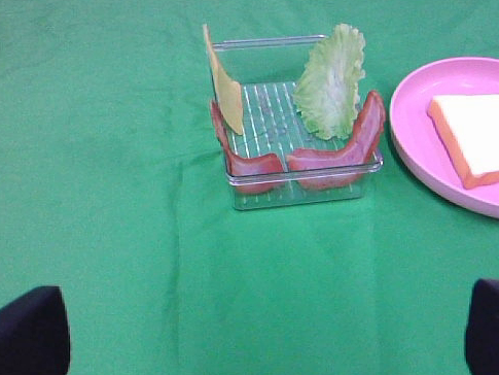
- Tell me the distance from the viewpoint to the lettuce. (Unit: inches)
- 19.5 inches.
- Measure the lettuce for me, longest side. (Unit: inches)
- 4.2 inches.
